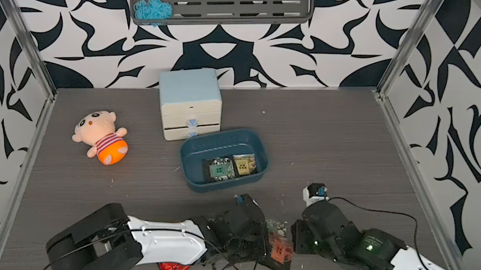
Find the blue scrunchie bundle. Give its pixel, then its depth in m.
(155, 8), 0.925 m
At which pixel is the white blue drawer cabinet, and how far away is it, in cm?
(191, 99), 98.6 cm
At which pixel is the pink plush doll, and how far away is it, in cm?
(98, 130), 102.0 cm
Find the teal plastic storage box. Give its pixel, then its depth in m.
(231, 156), 1.042 m
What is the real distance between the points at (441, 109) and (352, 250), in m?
0.620
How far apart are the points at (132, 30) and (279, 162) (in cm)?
60.3
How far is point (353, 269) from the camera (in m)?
0.582
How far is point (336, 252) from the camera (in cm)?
61.4
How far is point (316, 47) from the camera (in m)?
1.137
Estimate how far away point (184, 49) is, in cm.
113.8
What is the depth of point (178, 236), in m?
0.585
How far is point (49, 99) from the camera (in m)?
1.256
